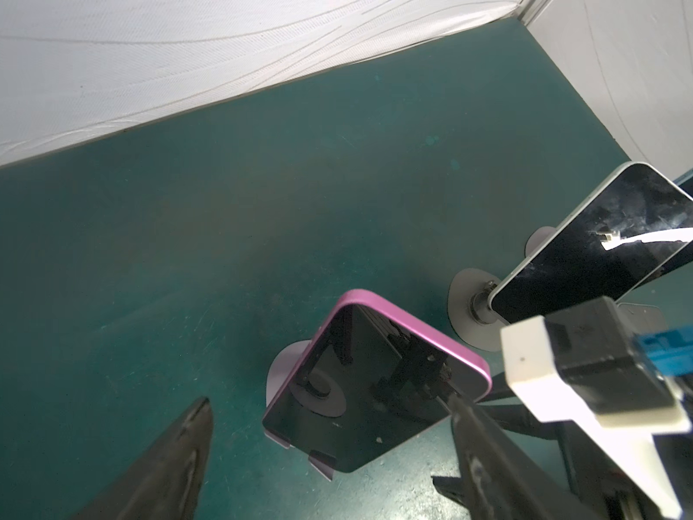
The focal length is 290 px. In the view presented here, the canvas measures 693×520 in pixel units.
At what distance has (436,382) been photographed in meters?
0.125

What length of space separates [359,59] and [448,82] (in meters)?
0.130

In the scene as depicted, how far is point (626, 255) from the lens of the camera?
0.743 feet

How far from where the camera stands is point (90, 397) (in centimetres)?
21.8

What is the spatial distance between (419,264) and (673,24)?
0.504m

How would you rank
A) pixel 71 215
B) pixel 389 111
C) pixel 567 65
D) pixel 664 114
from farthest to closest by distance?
pixel 567 65 > pixel 664 114 > pixel 389 111 > pixel 71 215

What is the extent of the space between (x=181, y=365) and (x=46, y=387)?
0.094m

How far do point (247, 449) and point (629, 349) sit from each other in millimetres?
250

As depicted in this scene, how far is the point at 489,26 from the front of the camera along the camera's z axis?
18.84 inches

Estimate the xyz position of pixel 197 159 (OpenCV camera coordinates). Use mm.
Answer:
(-155, -97, 291)

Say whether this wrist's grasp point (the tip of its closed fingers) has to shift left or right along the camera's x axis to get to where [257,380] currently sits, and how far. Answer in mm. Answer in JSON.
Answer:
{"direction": "left", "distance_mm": 74}

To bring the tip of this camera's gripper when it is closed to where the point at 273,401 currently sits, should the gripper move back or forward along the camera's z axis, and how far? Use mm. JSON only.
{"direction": "forward", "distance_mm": 76}

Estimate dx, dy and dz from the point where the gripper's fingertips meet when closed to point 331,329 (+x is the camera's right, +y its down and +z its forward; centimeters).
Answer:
(-0.2, -2.0, 2.8)

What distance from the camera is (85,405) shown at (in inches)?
8.51

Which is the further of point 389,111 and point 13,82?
point 389,111

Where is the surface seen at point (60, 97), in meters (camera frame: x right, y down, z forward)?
(-0.243, -0.129, 0.230)

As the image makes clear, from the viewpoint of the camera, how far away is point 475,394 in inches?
4.82

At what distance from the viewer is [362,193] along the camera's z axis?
33.1 centimetres

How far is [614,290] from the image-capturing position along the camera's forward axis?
9.32 inches

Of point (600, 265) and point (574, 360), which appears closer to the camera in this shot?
point (574, 360)

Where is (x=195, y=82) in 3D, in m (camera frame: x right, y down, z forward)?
(-0.156, -0.171, 0.287)

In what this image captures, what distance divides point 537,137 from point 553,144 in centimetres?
2.7

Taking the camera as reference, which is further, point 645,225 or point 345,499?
point 345,499

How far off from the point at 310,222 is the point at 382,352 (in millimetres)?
202

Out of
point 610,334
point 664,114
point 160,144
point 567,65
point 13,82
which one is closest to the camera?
point 610,334

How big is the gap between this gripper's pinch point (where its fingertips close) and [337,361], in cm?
3.9

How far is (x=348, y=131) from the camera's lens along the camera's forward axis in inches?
13.76
